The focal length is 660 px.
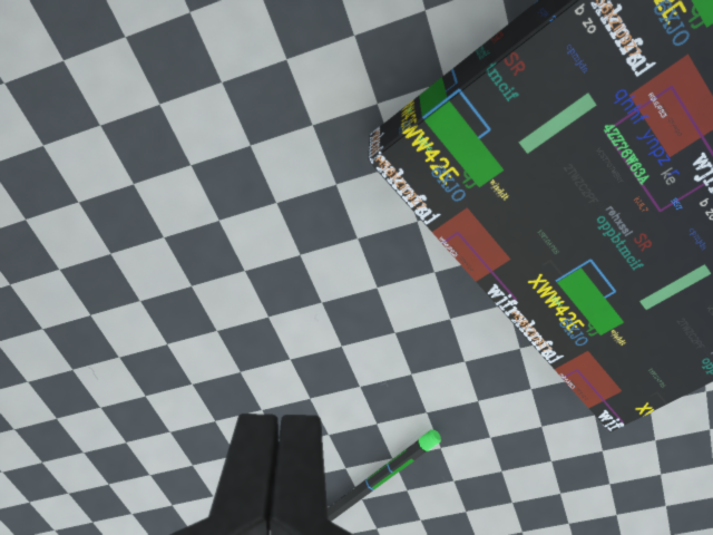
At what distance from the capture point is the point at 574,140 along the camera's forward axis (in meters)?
0.21

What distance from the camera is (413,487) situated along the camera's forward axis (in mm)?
341

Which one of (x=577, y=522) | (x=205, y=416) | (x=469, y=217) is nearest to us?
(x=469, y=217)

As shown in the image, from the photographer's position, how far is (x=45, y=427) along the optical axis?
0.33 meters

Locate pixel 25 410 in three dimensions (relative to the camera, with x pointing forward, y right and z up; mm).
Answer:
(323, -162, -70)

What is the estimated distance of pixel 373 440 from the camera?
0.32 meters

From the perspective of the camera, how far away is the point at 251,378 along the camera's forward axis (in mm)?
306

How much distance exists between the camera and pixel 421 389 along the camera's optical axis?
1.003 feet

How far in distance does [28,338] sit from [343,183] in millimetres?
164

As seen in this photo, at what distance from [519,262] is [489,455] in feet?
0.42

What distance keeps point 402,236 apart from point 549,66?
8.9 cm

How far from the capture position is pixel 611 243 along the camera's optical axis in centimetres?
23.4

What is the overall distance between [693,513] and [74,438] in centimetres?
32.0

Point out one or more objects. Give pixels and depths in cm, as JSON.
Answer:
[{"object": "pencil", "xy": [384, 474], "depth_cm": 32.7}]

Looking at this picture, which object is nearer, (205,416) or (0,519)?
(205,416)

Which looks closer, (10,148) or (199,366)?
(10,148)

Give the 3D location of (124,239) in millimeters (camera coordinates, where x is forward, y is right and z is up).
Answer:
(269, -95, 12)

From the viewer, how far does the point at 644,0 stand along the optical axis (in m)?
0.19
